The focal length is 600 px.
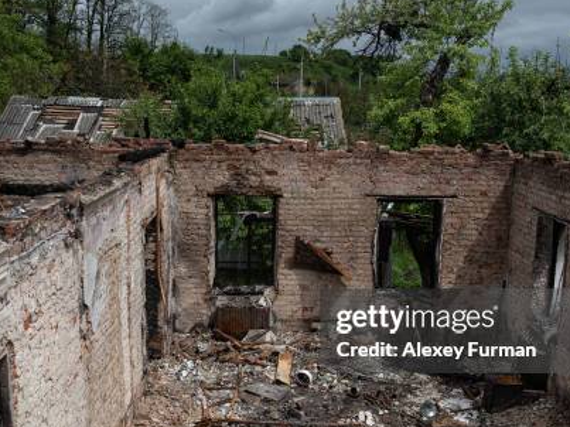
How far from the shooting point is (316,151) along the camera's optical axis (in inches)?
408

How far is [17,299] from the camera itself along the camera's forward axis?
4.07m

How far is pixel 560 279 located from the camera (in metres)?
9.37

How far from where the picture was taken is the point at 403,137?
48.3ft

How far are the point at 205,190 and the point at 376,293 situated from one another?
143 inches

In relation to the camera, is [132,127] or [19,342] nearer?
[19,342]

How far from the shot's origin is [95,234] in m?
5.92

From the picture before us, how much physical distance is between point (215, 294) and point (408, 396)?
12.4 ft

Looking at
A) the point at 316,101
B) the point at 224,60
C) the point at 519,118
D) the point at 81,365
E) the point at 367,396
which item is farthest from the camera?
the point at 224,60

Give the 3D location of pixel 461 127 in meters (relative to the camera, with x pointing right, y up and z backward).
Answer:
(3.92, 1.90, -13.72)

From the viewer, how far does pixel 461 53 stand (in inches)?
570

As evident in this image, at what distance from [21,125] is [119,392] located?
601 inches

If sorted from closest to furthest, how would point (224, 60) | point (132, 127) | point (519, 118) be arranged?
point (519, 118), point (132, 127), point (224, 60)

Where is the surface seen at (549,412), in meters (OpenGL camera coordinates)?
(3.65, -2.75, -8.46)

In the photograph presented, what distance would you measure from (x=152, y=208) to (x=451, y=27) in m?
9.48

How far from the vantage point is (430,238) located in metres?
12.9

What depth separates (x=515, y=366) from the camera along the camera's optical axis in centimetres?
977

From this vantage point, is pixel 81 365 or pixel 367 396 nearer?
pixel 81 365

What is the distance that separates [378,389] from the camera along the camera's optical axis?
9.07 m

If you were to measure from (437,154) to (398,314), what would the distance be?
9.82 ft

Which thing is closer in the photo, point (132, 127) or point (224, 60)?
point (132, 127)

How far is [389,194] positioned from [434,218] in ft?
3.55

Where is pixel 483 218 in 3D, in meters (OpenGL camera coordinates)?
(3.41, -0.09, -10.63)
